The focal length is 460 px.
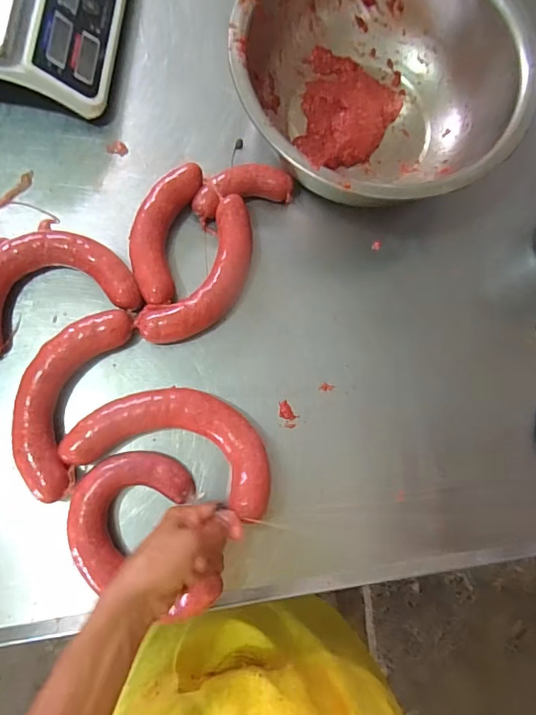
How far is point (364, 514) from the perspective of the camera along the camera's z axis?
1.750 ft

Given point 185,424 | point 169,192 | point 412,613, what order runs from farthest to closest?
point 412,613
point 169,192
point 185,424

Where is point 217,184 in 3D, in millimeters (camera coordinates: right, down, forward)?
(-61, -207, 557)

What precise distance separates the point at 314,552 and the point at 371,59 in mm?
645

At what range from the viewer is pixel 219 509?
469mm

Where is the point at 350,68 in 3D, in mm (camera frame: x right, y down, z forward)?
(110, -385, 633)

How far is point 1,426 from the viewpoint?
523mm

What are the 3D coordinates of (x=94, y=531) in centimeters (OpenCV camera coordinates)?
(-18.3, 18.5, 47.2)

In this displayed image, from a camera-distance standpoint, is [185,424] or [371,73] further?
[371,73]

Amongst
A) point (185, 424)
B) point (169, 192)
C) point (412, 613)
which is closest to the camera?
point (185, 424)

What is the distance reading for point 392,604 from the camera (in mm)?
1306

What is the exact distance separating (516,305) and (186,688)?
0.61 m

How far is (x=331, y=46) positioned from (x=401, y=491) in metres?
0.59

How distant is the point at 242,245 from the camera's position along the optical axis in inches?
21.64

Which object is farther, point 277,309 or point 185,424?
point 277,309

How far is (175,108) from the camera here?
611mm

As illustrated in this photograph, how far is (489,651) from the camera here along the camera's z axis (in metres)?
1.27

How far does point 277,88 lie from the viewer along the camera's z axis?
0.62 meters

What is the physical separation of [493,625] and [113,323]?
54.47 inches

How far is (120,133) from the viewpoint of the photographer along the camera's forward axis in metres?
0.60

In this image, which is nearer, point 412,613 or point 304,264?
point 304,264

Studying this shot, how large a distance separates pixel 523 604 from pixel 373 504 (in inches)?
44.37
